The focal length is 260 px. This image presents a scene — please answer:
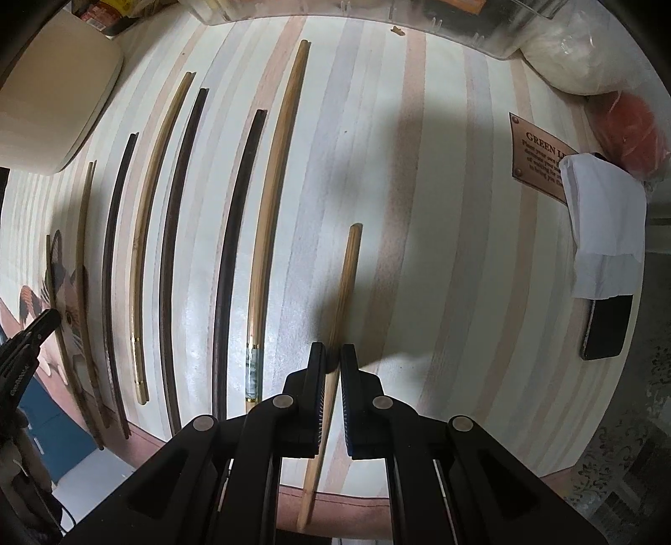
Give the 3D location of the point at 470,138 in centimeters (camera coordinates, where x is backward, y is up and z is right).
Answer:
(-12.8, 9.3, 8.6)

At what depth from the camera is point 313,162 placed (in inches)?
5.29

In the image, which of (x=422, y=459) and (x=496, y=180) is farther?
(x=496, y=180)

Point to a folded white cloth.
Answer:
[604,226]

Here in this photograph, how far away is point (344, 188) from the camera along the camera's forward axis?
136 millimetres

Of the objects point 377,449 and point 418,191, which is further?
point 418,191

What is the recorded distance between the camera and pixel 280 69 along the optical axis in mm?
126

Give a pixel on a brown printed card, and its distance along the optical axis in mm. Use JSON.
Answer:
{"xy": [537, 155], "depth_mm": 126}

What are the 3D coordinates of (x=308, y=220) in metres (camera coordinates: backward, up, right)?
(-0.138, 0.036, -0.015)

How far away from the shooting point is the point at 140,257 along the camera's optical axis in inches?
5.65

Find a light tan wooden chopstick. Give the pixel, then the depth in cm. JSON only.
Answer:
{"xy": [346, 285], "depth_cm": 14.1}

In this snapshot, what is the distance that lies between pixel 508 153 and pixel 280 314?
0.182 m

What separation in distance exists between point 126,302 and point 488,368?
0.868 feet

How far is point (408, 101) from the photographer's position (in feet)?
0.416

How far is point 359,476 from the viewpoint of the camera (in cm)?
15.7

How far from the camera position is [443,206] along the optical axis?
0.134 metres

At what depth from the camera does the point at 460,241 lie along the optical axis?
5.36 inches

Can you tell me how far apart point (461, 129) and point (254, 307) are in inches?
6.69

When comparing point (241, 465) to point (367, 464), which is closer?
point (241, 465)

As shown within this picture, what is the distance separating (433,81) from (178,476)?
23.0cm
